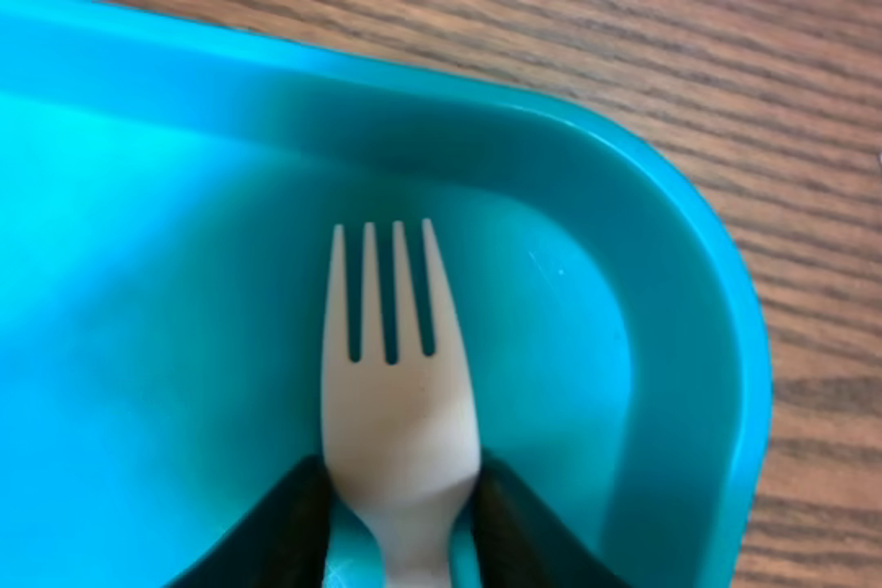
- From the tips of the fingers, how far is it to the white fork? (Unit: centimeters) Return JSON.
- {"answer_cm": 1.8}
